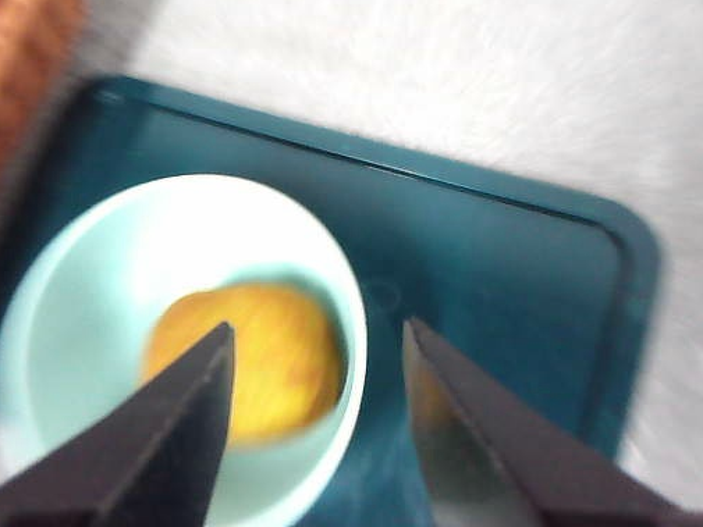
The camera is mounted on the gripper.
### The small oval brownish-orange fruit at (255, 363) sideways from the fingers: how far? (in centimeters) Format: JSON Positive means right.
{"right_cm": -2.1}

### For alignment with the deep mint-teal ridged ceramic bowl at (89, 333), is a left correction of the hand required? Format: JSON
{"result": true}

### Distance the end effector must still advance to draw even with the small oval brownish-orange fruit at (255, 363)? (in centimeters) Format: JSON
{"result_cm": 6.6}

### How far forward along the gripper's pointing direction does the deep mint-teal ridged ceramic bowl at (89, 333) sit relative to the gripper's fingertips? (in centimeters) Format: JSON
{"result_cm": 9.4}

